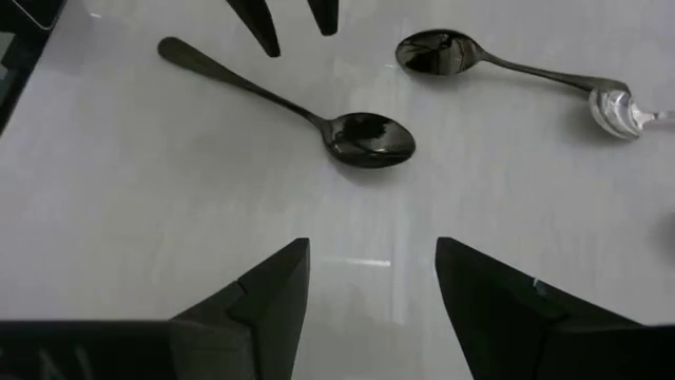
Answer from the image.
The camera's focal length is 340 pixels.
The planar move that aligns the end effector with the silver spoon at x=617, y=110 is 16.7 cm right and 2.8 cm up.
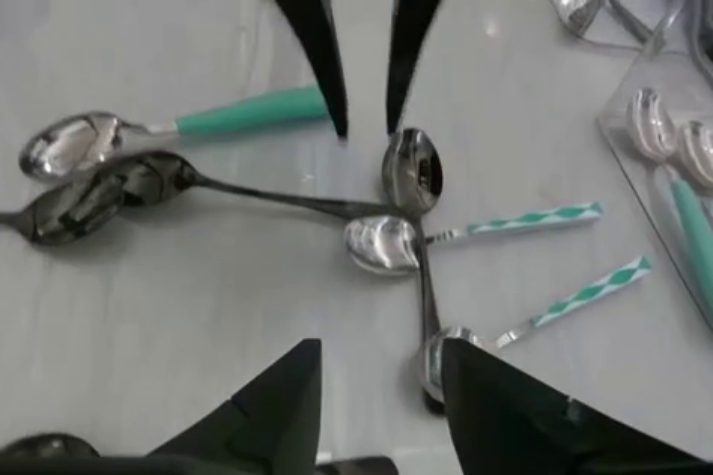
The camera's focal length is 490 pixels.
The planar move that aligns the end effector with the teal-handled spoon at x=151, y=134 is 11.9 cm left and 3.2 cm up.
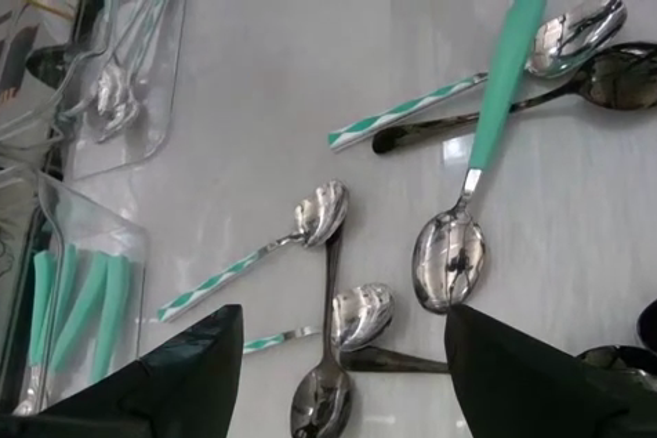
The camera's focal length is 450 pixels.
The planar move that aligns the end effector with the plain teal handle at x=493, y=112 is 10.0 cm right and 4.4 cm up.
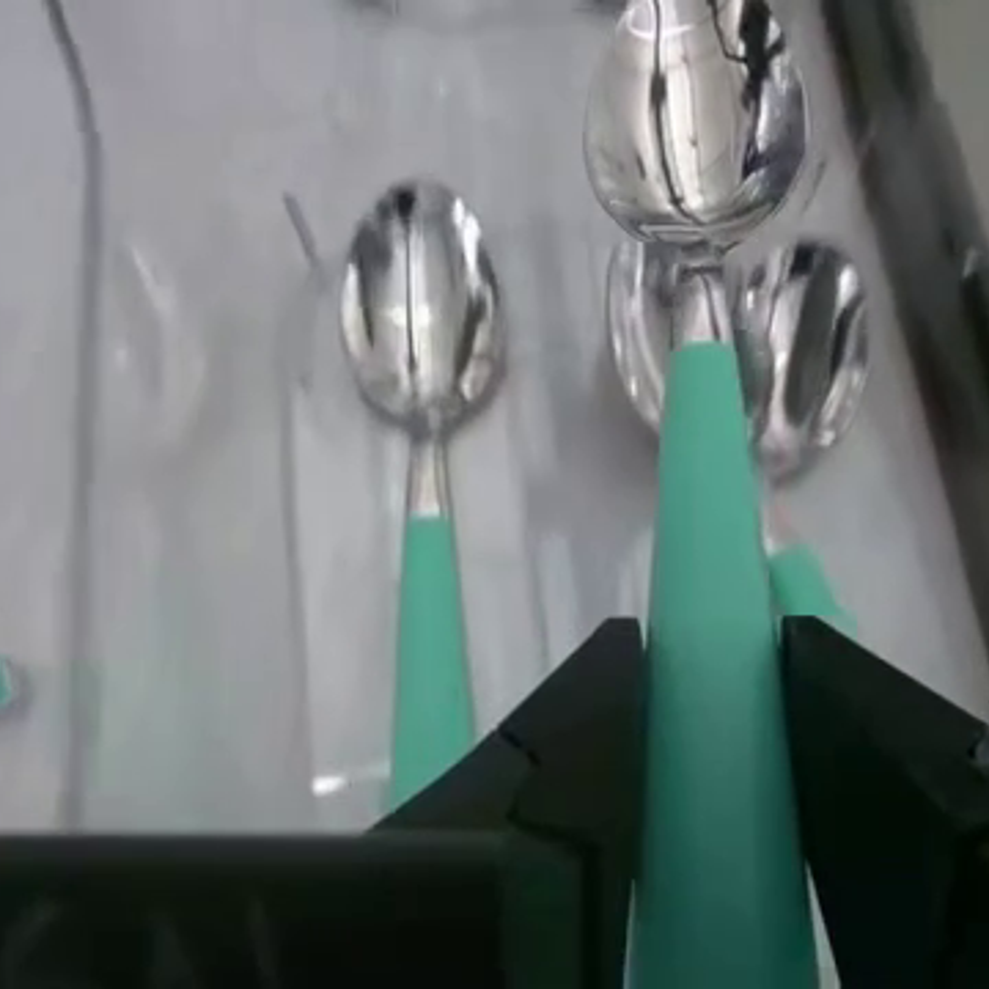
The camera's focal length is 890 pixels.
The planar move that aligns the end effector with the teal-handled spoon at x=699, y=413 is 0.1 cm left and 2.5 cm up.
